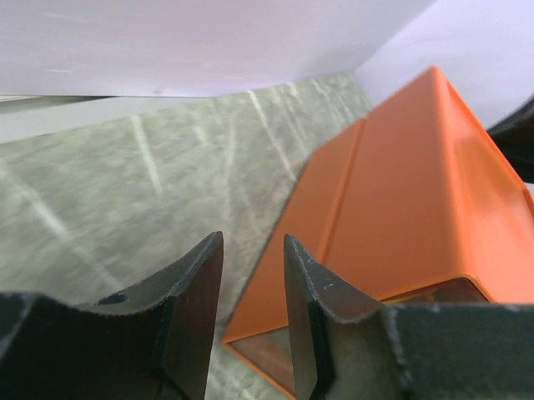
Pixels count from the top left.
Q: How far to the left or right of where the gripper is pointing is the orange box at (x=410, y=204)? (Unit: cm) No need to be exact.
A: right 7
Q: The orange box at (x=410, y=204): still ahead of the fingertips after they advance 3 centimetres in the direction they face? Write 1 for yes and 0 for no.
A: 0
